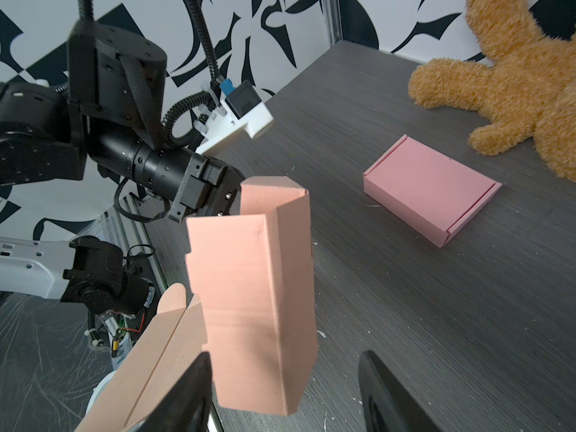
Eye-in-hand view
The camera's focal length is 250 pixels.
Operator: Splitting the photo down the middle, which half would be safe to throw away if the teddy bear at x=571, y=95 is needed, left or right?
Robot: Left
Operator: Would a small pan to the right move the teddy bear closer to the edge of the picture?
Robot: No
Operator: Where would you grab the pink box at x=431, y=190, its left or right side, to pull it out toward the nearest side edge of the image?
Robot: Right
